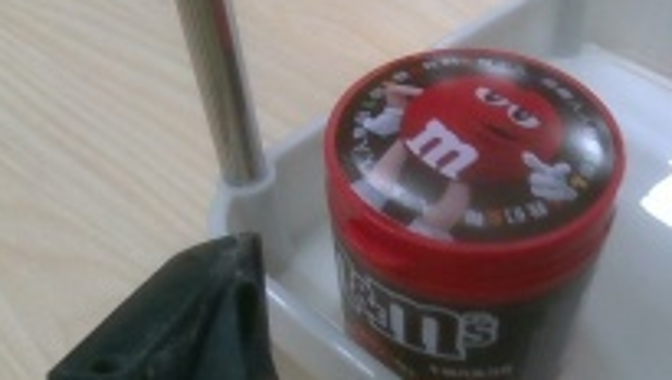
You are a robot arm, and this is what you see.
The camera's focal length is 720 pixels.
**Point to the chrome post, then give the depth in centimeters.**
<204, 14>, 16.3 cm

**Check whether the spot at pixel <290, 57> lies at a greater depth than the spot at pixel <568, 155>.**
yes

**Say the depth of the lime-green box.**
no lime-green box in view

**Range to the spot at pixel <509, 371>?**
~16.1 cm

